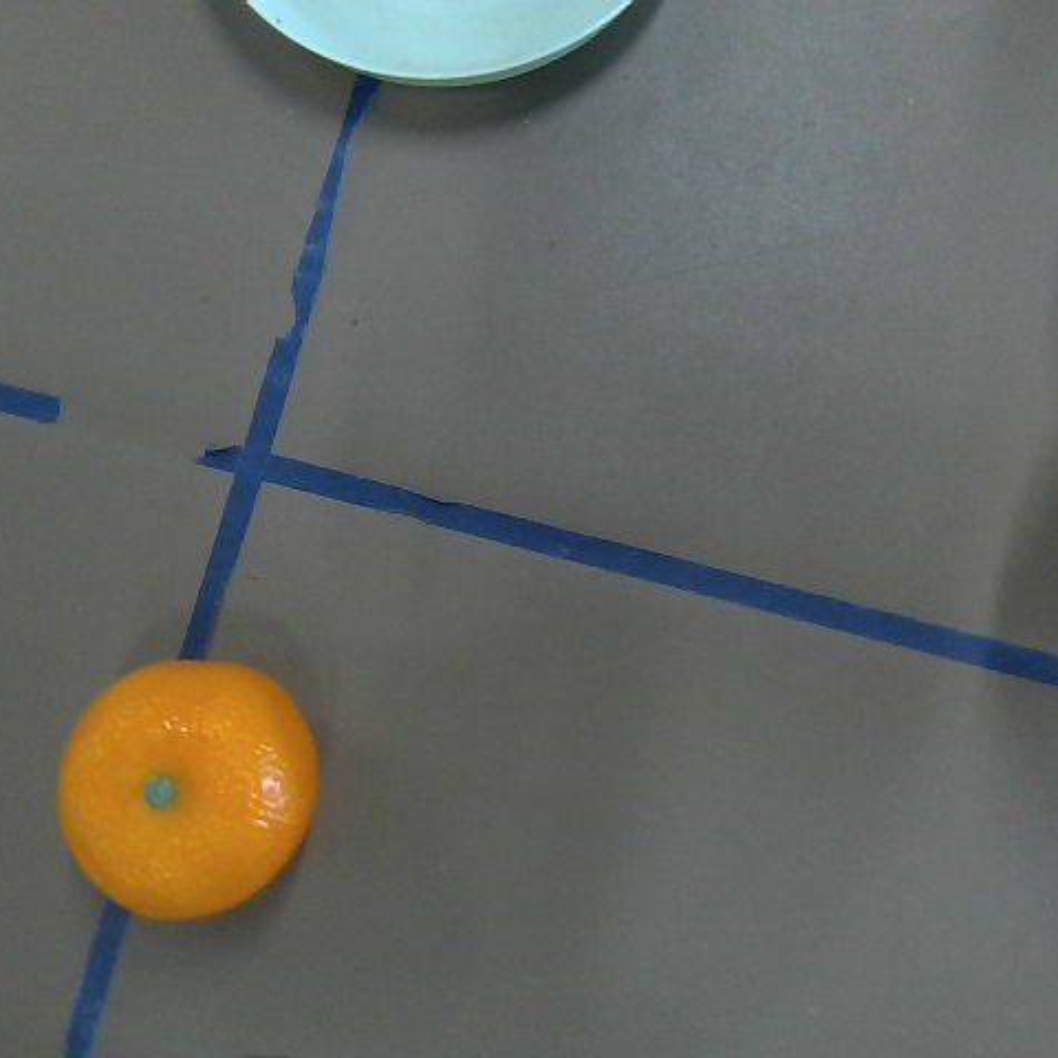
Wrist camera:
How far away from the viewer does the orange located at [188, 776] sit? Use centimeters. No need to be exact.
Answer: It's about 29 centimeters away.
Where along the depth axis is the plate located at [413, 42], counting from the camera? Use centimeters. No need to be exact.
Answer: 36 centimeters, roughly.
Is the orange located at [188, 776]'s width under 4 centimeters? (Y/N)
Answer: N
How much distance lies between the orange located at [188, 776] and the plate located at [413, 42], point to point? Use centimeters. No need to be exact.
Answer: Looks like 26 centimeters.
